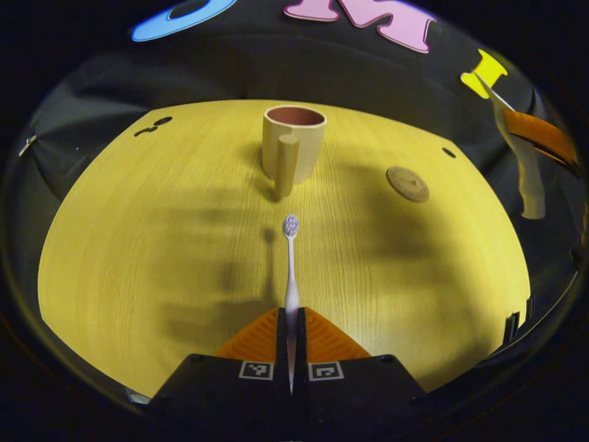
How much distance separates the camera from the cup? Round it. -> Its depth is about 17 cm.
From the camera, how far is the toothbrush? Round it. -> The camera is 16 cm from the toothbrush.
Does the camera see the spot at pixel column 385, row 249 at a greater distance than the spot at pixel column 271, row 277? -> yes
